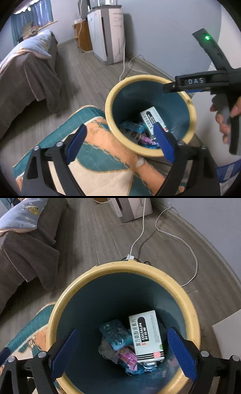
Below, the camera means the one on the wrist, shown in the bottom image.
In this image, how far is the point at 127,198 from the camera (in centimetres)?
55.2

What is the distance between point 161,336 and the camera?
0.289m

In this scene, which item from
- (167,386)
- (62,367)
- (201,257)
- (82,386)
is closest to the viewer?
(62,367)

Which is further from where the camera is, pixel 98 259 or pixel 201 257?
pixel 98 259

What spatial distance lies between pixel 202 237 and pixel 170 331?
0.519 m

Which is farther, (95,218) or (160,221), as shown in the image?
(95,218)

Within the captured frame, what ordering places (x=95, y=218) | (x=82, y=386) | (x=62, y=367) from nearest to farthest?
(x=62, y=367) → (x=82, y=386) → (x=95, y=218)

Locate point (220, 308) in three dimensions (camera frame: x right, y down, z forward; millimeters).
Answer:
(367, 46, 338)

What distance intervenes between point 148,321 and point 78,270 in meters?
0.505

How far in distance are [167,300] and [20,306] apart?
1.047 meters

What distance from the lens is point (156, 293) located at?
0.217m

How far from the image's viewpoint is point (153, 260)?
51.6 cm

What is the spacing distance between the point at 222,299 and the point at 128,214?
2.309 feet

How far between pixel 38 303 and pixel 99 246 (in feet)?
1.750

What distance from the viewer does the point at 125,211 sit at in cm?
63.8

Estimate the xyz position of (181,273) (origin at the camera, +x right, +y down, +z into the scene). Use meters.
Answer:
(0.248, -0.089, 0.446)

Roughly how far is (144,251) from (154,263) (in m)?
0.097

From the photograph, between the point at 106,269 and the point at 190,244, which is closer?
the point at 106,269

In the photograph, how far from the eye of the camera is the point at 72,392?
0.457ft

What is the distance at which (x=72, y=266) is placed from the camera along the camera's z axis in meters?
0.683

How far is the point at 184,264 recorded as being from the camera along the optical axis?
45.8 centimetres

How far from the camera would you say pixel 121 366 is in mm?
334

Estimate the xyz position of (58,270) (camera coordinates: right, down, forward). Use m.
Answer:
(-0.411, -0.172, 0.720)
